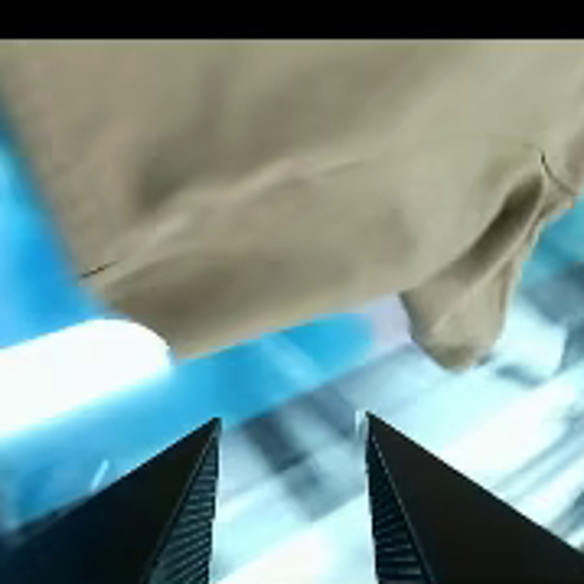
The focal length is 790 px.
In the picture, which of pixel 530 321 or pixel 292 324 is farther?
pixel 530 321

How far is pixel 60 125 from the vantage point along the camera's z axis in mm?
218

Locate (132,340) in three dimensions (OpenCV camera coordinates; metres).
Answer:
(-0.057, 0.017, 0.279)

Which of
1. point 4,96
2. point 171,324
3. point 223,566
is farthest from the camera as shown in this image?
point 223,566

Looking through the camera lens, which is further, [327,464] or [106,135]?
[327,464]

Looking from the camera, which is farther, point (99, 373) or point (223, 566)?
point (223, 566)

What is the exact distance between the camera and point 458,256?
0.387 metres

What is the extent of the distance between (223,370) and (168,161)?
0.339 ft

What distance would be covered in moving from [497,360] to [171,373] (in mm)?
247

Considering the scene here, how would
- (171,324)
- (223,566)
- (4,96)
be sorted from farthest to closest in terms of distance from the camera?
(223,566) → (171,324) → (4,96)

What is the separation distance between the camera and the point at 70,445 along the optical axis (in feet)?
0.938

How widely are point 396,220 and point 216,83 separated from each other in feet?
0.387

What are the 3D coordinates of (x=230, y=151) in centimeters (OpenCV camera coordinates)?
(-2.0, -4.6, 25.9)

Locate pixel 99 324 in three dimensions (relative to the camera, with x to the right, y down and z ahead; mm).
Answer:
(-65, 11, 265)

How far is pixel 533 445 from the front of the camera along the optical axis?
0.581 m

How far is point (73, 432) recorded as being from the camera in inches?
11.15

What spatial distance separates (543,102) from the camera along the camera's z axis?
0.368 m

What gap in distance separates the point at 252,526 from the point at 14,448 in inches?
6.45

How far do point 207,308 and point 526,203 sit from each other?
19.7 cm

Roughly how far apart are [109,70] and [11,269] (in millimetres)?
65

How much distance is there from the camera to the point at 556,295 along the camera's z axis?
19.03 inches

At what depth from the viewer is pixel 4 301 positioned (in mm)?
236

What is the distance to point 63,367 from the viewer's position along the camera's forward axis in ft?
0.867
